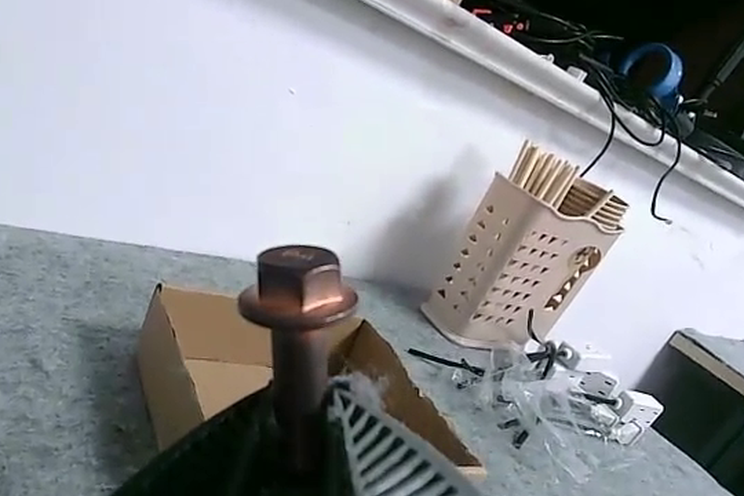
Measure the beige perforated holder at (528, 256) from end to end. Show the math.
Actual size ≈ 15.2 cm
Opposite edges: (479, 344), (554, 210)
Size in pixels = √((554 − 479)² + (344 − 210)²) = 154 px
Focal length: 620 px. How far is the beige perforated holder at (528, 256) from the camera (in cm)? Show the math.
Distance from the camera = focal length × actual size ÷ size in pixels = 620 × 15.2 ÷ 154 = 61.2 cm
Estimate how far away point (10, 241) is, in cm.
42.2
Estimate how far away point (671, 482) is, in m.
0.544
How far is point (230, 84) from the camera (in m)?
0.470
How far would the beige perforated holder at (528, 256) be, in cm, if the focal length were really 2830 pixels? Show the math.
Distance from the camera = focal length × actual size ÷ size in pixels = 2830 × 15.2 ÷ 154 = 279.3 cm
